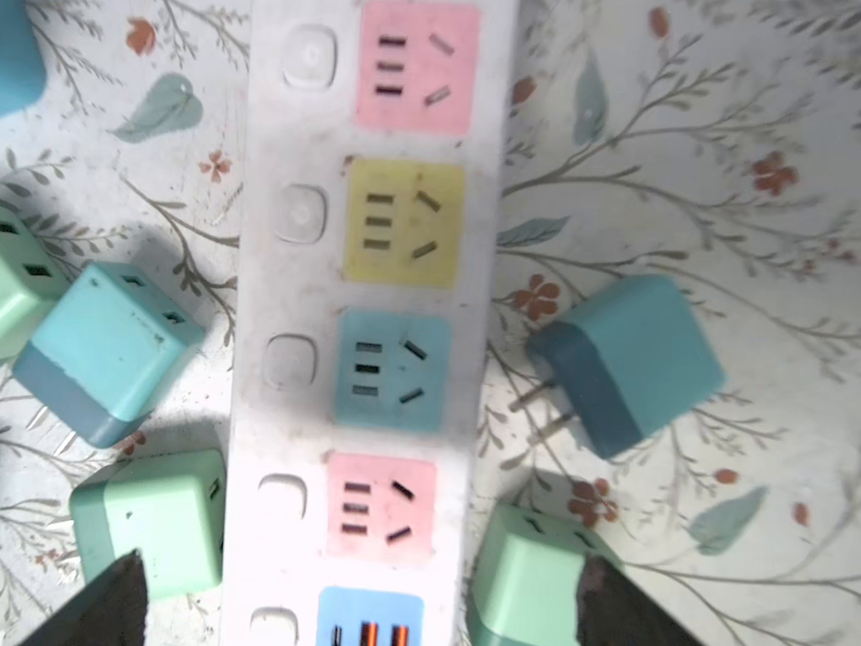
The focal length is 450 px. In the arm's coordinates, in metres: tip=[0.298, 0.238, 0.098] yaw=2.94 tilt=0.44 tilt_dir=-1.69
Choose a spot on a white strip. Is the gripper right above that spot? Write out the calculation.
White strip: at (301, 292)
Where the gripper would land: (365, 488)
Gap right in the image: about -0.020 m
Gap up in the image: about 0.057 m
Image right, in the arm's axes = (cos(yaw), sin(yaw)) = (cos(2.94), sin(2.94)) = (-0.980, 0.200)
Image up, in the arm's axes = (-sin(yaw), cos(yaw)) = (-0.200, -0.980)
Move = gap right * image right + gap up * image up = -0.020 * (-0.980, 0.200) + 0.057 * (-0.200, -0.980) = (0.008, -0.060) m
Target = tip + move = (0.298, 0.238) + (0.008, -0.060) = (0.306, 0.178) m
Distance to move = sqrt(0.008^2 + (-0.060)^2) = 0.061 m
Lined up (within 0.02 m)? 0.061 >= 0.02, so no
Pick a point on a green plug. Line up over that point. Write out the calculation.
Green plug: at (524, 601)
Where the gripper would land: (365, 488)
Gap right in the image: about 0.052 m
Gap up in the image: about -0.037 m
Image right, in the arm's axes = (cos(yaw), sin(yaw)) = (cos(2.94), sin(2.94)) = (-0.980, 0.200)
Image up, in the arm's axes = (-sin(yaw), cos(yaw)) = (-0.200, -0.980)
Move = gap right * image right + gap up * image up = 0.052 * (-0.980, 0.200) + (-0.037) * (-0.200, -0.980) = (-0.044, 0.047) m
Target = tip + move = (0.298, 0.238) + (-0.044, 0.047) = (0.254, 0.285) m
Distance to move = sqrt((-0.044)^2 + 0.047^2) = 0.064 m
Lined up already (within 0.02 m)? 0.064 >= 0.02, so no
